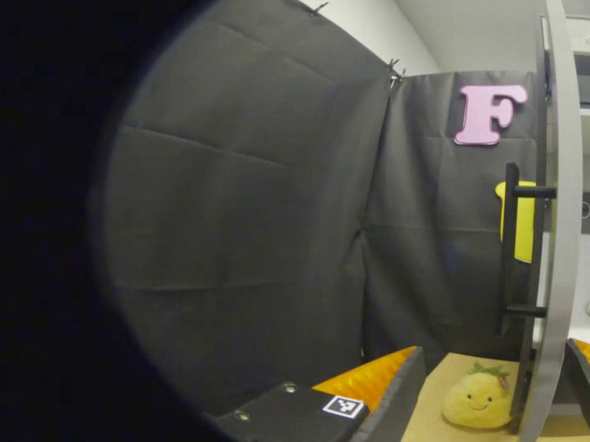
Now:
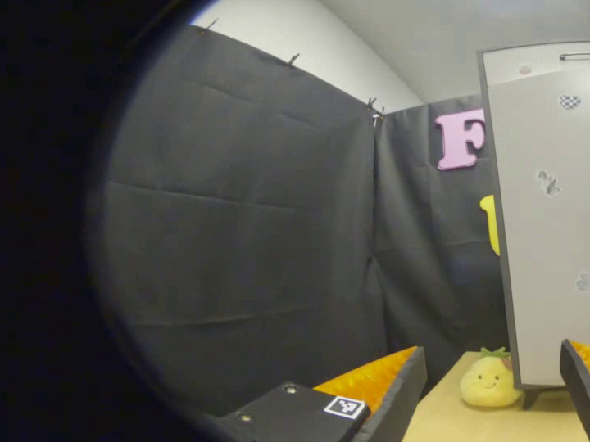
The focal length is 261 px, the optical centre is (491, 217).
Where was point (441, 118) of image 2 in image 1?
[467, 88]
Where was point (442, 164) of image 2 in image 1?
[459, 137]
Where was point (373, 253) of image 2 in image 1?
[364, 227]
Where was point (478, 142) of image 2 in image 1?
[504, 120]
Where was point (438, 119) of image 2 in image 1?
[464, 90]
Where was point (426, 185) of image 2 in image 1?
[437, 158]
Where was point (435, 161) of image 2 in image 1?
[452, 133]
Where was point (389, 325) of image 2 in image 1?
[368, 313]
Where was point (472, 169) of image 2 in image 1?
[492, 149]
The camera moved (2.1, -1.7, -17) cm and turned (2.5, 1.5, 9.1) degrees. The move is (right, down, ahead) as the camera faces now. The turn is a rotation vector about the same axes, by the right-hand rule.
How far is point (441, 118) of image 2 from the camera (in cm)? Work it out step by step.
Same point in image 1: (467, 88)
Lens distortion: too large to triangulate
Estimated depth: about 134.6 cm
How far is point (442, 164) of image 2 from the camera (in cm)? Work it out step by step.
Same point in image 1: (459, 137)
Lens distortion: too large to triangulate
Estimated depth: about 129.6 cm
